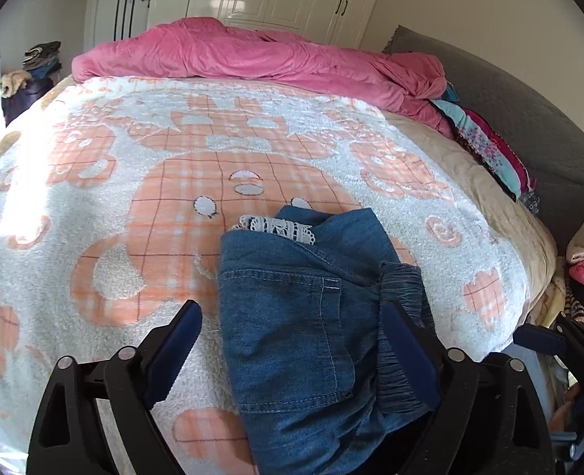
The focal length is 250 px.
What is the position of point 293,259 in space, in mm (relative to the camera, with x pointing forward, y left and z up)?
(189, -2, -17)

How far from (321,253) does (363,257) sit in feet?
0.18

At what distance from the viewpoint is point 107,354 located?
5.20 inches

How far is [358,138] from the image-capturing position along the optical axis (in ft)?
1.64

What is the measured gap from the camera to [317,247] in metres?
0.21

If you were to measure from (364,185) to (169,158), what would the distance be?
0.29m

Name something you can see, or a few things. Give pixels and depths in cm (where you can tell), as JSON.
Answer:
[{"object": "gathered elastic waistband", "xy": [390, 376], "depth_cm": 13.1}, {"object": "crumpled pink quilt", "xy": [259, 60], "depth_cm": 63.9}, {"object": "folded blue denim pants", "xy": [315, 335], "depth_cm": 15.3}, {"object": "grey upholstered headboard", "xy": [530, 116]}]

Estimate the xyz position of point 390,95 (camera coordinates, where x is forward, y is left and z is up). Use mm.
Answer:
(804, -393, 564)

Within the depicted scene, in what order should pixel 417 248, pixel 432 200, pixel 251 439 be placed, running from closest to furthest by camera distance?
pixel 251 439, pixel 417 248, pixel 432 200

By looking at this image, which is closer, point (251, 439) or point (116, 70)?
point (251, 439)

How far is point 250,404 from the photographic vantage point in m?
0.12

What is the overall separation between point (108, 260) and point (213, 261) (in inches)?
4.10

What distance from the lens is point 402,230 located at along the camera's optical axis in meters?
0.32

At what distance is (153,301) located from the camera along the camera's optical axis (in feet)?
0.57

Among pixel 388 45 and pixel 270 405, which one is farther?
pixel 388 45

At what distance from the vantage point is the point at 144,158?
0.28m

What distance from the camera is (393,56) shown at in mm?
1029

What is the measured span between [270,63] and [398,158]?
1.726 feet
